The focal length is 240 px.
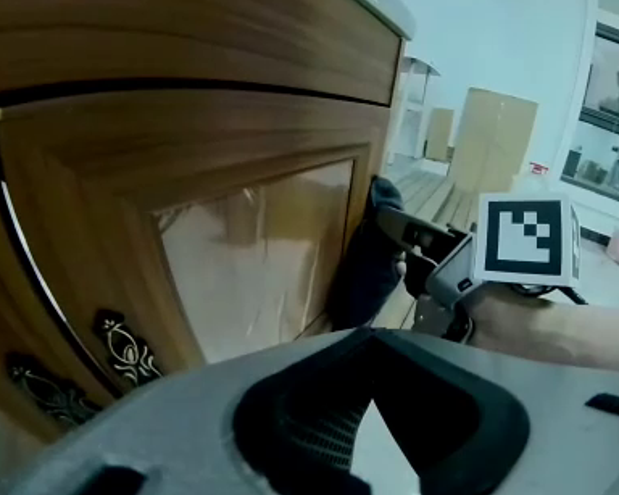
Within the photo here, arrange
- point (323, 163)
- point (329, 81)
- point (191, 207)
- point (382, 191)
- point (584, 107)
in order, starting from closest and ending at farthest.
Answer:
point (191, 207) → point (329, 81) → point (323, 163) → point (382, 191) → point (584, 107)

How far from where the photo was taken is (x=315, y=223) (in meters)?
0.208

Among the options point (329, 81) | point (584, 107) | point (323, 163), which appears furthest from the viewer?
point (584, 107)

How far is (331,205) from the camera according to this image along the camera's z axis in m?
0.217

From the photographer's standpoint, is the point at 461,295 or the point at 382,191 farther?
the point at 382,191

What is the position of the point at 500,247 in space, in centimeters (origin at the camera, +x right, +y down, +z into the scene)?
(12.4, 0.4, 12.9)

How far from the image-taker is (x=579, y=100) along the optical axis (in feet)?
3.054

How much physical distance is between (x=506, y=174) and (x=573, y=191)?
67.9 cm

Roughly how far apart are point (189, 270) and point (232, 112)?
82 millimetres

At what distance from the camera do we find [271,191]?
0.504 feet

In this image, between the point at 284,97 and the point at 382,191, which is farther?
the point at 382,191

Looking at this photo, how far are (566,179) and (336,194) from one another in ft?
8.511

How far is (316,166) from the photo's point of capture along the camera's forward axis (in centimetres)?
17.7

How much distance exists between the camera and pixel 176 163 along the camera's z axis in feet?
0.314

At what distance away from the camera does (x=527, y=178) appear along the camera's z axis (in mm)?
1161

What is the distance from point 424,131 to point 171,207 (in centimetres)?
220.6

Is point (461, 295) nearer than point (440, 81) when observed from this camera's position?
Yes

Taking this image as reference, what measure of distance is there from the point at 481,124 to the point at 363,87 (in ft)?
6.837

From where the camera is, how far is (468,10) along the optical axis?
1148 millimetres

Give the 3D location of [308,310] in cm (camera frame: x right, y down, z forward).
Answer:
(-0.2, 6.7, 26.4)

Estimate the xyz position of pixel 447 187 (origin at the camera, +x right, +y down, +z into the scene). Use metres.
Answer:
(0.997, -0.424, 1.547)

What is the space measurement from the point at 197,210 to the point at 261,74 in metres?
0.073

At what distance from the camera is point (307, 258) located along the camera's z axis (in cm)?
22.1
